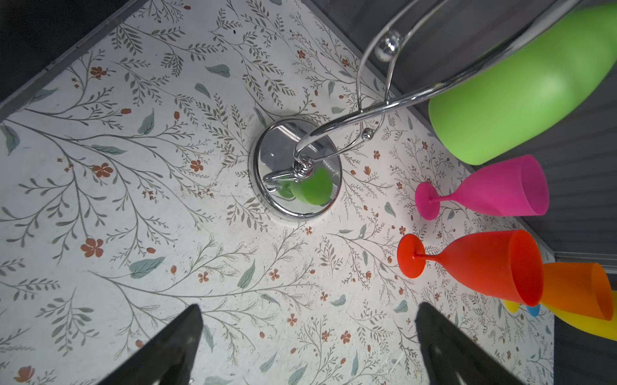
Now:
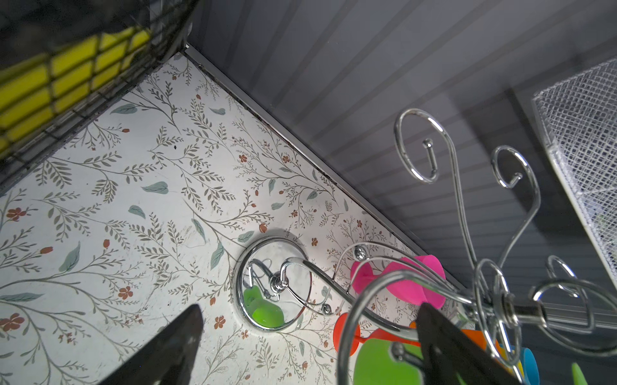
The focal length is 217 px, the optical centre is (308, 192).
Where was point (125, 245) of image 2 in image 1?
[193, 120]
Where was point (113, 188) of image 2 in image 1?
[179, 63]
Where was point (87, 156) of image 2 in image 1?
[154, 27]
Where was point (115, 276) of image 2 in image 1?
[186, 148]
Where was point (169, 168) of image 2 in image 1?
[229, 52]
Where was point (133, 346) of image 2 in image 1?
[206, 217]
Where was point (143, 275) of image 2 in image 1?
[212, 153]
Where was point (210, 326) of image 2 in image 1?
[275, 216]
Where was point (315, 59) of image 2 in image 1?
out of view
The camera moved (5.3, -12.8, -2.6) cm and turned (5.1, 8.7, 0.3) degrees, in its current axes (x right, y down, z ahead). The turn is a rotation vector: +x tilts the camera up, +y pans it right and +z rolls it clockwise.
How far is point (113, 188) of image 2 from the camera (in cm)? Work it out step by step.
Match in image 1: (179, 63)
Lens distortion: small, but non-square pixels can throw off triangulation
Depth ≈ 29.4 cm
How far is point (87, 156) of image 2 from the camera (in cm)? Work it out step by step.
Match in image 1: (154, 27)
Lens distortion: small, but non-square pixels can throw off triangulation
Depth ≈ 28.6 cm
